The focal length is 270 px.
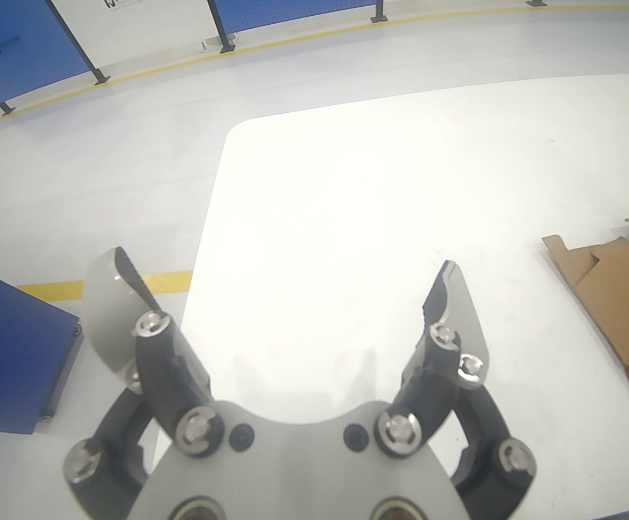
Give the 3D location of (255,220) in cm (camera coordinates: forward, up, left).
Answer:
(37.4, 5.5, 8.2)

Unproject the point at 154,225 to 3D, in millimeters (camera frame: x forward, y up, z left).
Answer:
(1337, 177, 822)

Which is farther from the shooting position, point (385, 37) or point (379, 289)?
point (385, 37)

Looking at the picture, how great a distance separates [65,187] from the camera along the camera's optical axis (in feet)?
5.497

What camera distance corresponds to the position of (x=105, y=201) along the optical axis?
1517 mm

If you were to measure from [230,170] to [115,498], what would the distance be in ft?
1.469

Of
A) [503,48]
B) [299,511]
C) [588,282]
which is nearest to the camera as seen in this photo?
[299,511]

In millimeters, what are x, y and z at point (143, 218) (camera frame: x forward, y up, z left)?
(1378, 220, 912)

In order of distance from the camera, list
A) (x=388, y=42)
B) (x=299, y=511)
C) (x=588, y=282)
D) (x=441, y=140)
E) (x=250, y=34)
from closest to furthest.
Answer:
(x=299, y=511) < (x=588, y=282) < (x=441, y=140) < (x=388, y=42) < (x=250, y=34)

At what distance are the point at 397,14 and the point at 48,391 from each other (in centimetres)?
361.8

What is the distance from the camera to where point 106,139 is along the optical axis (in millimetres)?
1959

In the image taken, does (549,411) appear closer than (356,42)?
Yes

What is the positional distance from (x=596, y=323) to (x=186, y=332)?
415 millimetres

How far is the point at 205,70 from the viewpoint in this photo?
7.818 ft

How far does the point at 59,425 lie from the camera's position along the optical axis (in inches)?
35.03

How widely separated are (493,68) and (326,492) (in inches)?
96.35

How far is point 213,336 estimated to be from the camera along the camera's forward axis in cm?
29.0

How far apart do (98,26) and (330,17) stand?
2293 mm

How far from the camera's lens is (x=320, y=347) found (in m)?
0.272

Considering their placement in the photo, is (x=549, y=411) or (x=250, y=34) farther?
(x=250, y=34)

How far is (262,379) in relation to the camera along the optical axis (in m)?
0.261

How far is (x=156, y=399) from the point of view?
0.231ft

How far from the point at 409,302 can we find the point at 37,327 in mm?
1240
